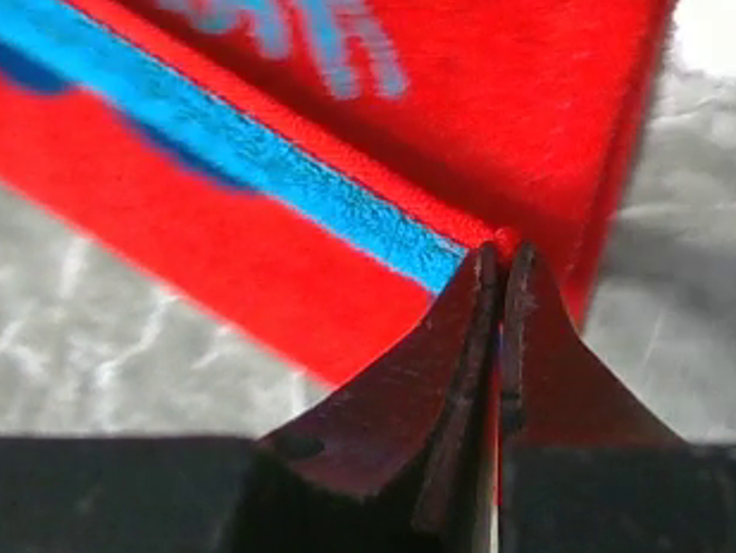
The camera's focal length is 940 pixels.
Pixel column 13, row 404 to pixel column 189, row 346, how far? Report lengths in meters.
0.098 m.
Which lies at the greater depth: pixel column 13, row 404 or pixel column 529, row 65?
Pixel column 13, row 404.
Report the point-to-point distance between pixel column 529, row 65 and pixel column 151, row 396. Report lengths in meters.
0.158 m.
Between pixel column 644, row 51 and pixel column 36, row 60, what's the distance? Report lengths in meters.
0.149 m.
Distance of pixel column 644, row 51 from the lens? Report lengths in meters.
0.135 m.
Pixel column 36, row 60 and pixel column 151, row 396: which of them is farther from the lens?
Pixel column 151, row 396.
